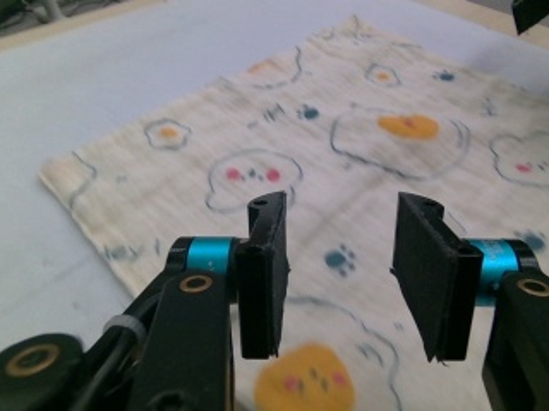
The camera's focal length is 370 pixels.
(1) distance from camera to the cloth at x=388, y=129? In centimeters, please. Number only.
Solution: 24.7
(2) Does the surface at x=126, y=146 lie beyond 50cm of the camera? Return a boolean.
Solution: False
(3) Quick one: the surface at x=457, y=45 or the surface at x=110, y=88, which is farther out from the camera?
Solution: surface at x=457, y=45
(4) Give me the depth of the surface at x=249, y=305. In centimeters, please. Number only.
Solution: 7.5
(5) Depth of the surface at x=431, y=89 from the viewer? In centimeters, please. Number only.
Solution: 27.9
(6) closer to camera: the surface at x=141, y=331 or the surface at x=246, y=131?
Solution: surface at x=141, y=331
